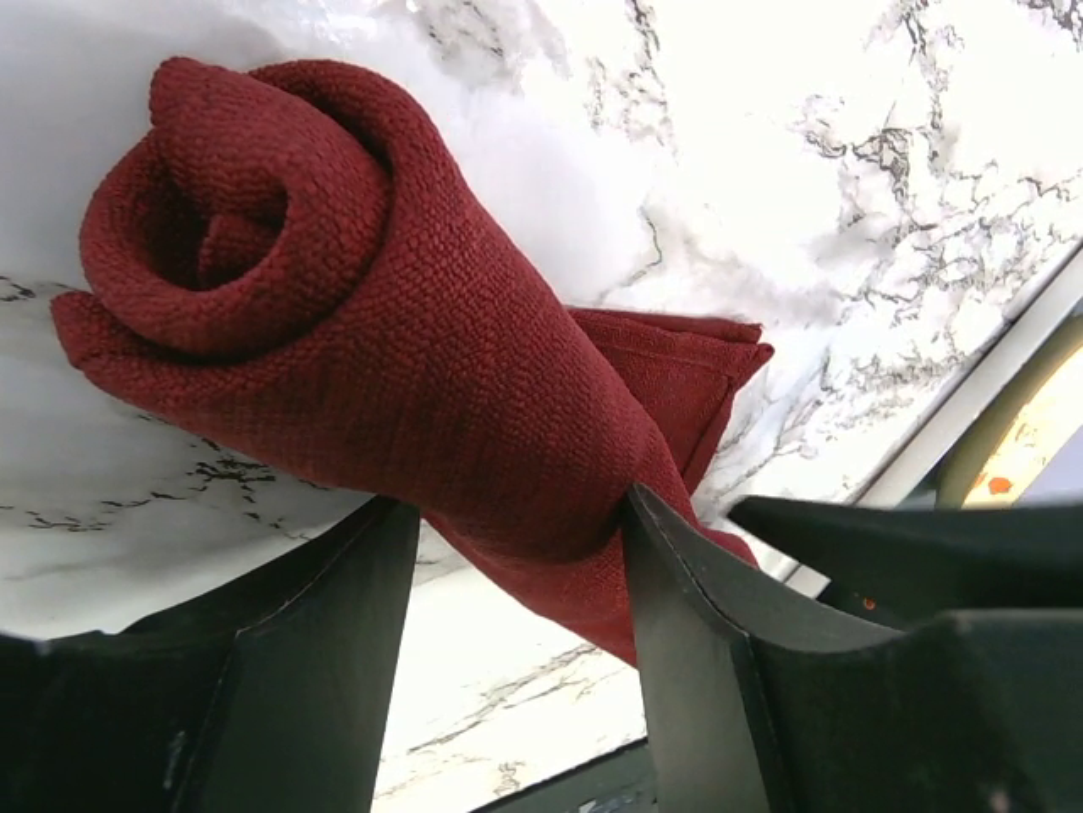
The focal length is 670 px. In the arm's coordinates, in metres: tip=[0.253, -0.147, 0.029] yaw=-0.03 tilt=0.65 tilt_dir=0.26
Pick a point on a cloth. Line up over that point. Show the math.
Cloth: at (310, 297)
Where the gripper would land: (517, 498)
Error right in the image ≈ -0.037 m
Error up in the image ≈ 0.072 m
Image right, in the arm's axes = (cos(yaw), sin(yaw)) = (cos(-0.03), sin(-0.03)) = (1.000, -0.030)
Image up, in the arm's axes = (-sin(yaw), cos(yaw)) = (0.030, 1.000)
Move = error right × image right + error up × image up = -0.037 × (1.000, -0.030) + 0.072 × (0.030, 1.000) = (-0.035, 0.073) m
Target = tip + move = (0.253, -0.147) + (-0.035, 0.073) = (0.218, -0.074) m
Length of the move = √((-0.035)² + 0.073²) = 0.081 m
Lined up before moving (within 0.02 m)? 0.081 ≥ 0.02, so no
